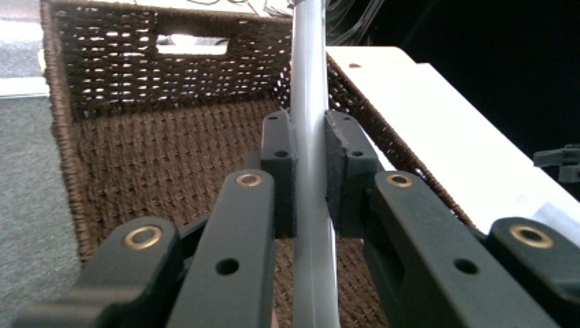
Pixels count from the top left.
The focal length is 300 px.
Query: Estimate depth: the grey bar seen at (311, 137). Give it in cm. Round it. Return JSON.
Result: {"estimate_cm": 11}
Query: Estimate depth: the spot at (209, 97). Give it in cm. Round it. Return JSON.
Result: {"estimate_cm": 39}
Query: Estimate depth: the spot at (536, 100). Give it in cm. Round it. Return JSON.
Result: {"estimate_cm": 117}
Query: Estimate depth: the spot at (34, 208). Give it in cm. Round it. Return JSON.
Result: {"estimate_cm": 92}
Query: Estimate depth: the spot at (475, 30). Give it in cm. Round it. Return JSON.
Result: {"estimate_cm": 129}
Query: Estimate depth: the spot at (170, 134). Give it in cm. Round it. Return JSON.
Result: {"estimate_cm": 33}
